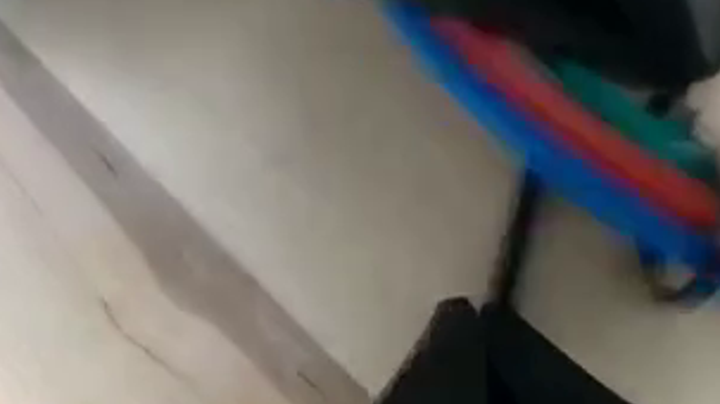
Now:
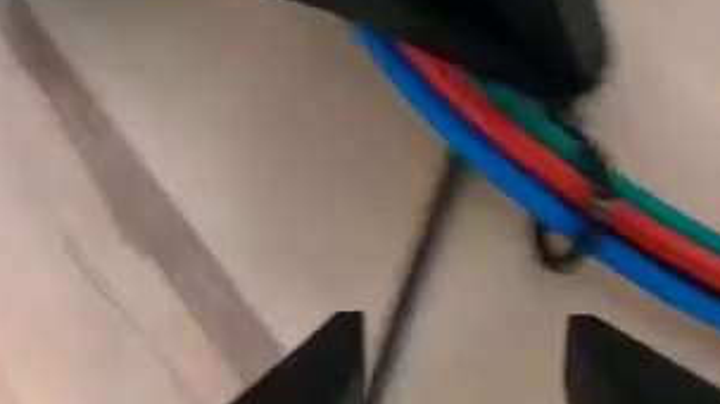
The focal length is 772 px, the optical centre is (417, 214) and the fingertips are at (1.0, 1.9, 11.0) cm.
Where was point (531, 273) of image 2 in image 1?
[639, 310]
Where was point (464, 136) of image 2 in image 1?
[543, 147]
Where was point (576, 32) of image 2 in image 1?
[698, 4]
